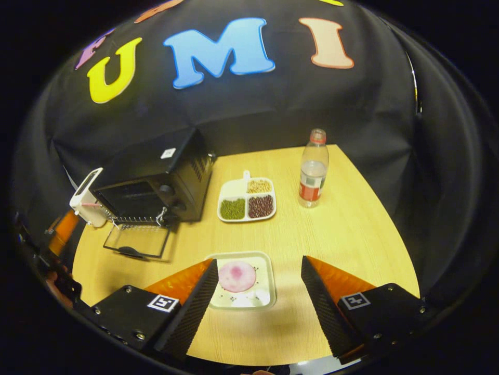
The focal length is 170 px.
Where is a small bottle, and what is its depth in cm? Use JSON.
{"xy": [315, 154], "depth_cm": 28.5}
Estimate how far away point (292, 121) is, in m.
0.49
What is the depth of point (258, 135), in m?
0.53
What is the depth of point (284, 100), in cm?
42.7
